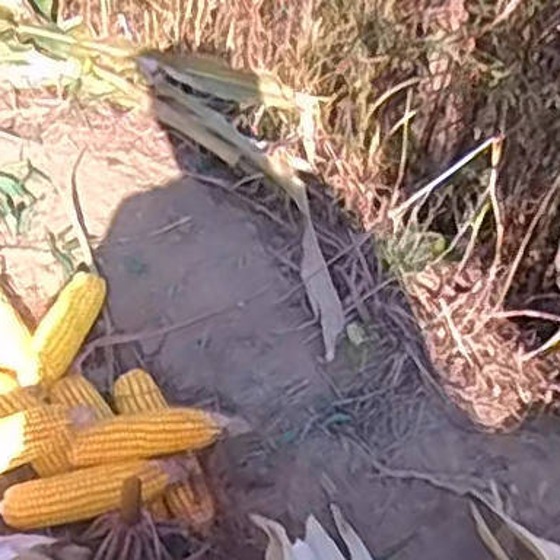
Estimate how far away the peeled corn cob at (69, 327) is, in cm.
107.4
